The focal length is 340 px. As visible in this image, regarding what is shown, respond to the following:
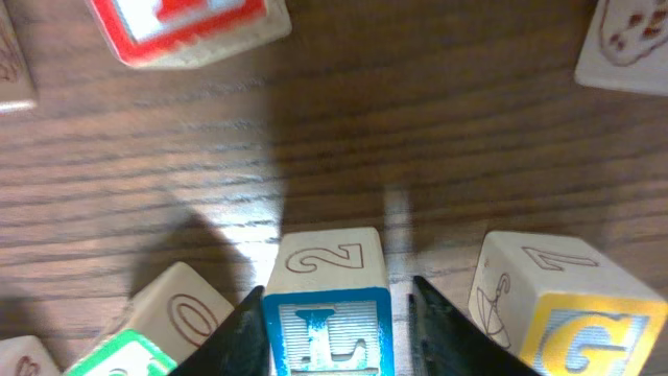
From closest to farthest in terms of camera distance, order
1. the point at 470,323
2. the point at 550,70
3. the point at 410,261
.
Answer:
1. the point at 470,323
2. the point at 550,70
3. the point at 410,261

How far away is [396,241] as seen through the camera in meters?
0.106

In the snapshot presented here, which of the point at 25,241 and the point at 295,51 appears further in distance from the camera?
the point at 25,241

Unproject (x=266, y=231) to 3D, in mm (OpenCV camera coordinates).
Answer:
(-20, 14, 106)

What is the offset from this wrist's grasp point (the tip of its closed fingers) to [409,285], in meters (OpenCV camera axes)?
(0.026, -0.002, 0.017)

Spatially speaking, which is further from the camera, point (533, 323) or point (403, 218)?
point (403, 218)

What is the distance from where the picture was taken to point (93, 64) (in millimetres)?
91

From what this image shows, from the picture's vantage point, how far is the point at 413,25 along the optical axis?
0.282 feet

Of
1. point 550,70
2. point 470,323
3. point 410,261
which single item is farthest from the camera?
point 410,261

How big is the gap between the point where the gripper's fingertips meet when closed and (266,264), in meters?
0.027

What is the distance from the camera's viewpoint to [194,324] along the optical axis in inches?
3.88

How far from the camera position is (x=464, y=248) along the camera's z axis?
4.19 inches

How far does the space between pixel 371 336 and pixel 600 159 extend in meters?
0.082

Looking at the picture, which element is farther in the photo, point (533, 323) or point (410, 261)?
point (410, 261)

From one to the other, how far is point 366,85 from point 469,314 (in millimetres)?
83

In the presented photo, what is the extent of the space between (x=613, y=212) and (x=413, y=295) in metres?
0.069

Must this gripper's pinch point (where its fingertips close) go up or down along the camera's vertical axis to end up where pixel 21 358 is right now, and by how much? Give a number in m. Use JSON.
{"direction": "down", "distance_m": 0.025}

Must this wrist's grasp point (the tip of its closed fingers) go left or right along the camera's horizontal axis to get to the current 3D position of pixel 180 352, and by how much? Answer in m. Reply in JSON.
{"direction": "left", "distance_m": 0.040}

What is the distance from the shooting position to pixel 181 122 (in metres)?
0.096

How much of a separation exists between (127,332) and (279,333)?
3.9cm

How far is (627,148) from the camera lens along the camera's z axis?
0.095 metres

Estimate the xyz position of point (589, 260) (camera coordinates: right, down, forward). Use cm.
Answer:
(6.9, 2.0, 9.0)

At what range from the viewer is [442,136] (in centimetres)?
9.5

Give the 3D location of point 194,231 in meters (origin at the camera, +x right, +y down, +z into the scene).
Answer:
(-0.043, 0.014, 0.107)

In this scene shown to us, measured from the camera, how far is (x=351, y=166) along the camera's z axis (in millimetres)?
99

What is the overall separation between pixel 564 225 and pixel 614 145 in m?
0.026
